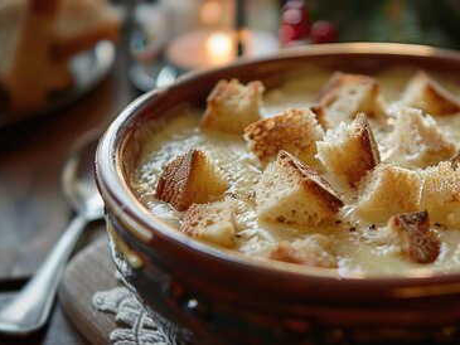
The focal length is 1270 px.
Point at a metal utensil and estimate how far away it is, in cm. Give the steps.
Pixel: (54, 263)
Edge pixels: (19, 334), (95, 132)
Size in the image = √((95 − 19)² + (334 − 132)²) = 216 px
True size ≈ 8.0 cm
Distance from the camera = focal length × true size ÷ size in the image = 1270 × 8.0 ÷ 216 = 47.0 cm
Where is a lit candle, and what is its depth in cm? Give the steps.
Pixel: (202, 49)
Edge pixels: (166, 53), (236, 45)
Size in the image = √((236 − 166)² + (53 − 45)²) = 70 px
True size ≈ 3.6 cm
Distance from the camera = focal length × true size ÷ size in the image = 1270 × 3.6 ÷ 70 = 65.3 cm
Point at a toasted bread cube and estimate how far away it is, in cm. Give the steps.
Pixel: (294, 193)
Edge pixels: (260, 180), (338, 209)
Size in the image = √((338 − 260)² + (209 − 180)²) = 83 px
True size ≈ 2.5 cm
Distance from the camera = focal length × true size ÷ size in the image = 1270 × 2.5 ÷ 83 = 38.3 cm
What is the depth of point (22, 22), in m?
0.598
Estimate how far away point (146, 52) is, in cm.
67.3
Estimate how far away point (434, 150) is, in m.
0.434
